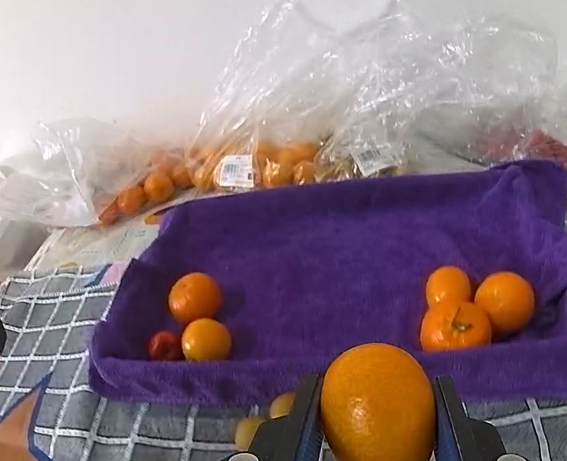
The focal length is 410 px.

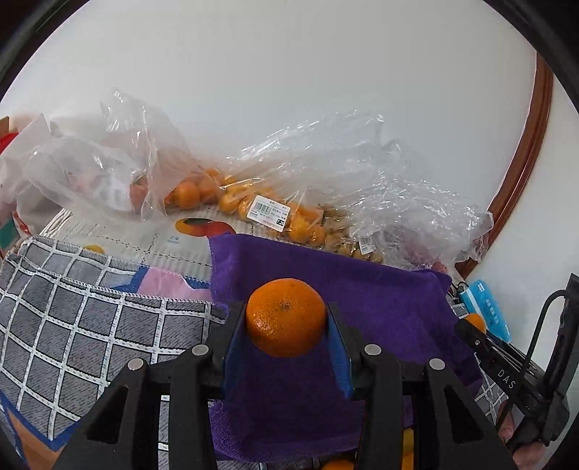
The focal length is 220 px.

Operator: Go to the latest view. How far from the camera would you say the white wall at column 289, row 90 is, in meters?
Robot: 0.287 m.
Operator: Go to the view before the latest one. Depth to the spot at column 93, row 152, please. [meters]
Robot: 0.437 m.
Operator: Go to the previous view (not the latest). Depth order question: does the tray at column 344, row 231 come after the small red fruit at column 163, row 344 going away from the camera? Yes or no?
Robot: Yes.
